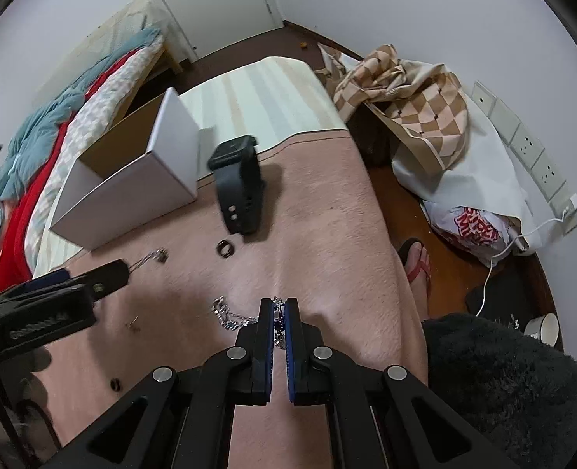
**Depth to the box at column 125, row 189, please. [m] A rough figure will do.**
0.17 m

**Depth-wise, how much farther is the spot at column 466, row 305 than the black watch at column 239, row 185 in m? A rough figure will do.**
0.32 m

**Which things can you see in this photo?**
I can see an open white box, a black watch, small jewelry-like pieces, a checkered cloth bag, wall sockets, a white cable, a foot in a sandal and a black gripper.

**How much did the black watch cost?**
Can't tell from the photo.

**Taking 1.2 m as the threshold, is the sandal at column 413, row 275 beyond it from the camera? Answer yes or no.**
No

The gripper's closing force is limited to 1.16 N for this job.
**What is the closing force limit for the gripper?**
The closing force limit is 1.16 N.

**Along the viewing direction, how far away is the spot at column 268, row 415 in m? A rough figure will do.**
0.12 m

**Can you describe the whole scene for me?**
A black gripper reaches over a surface covered with a brownish-pink cloth, where an open white box, a black watch and some small jewelry-like items are lying. Around it are a bed with blue and red fabric, a checkered cloth bag, a row of wall sockets and part of a person's foot in a sandal.

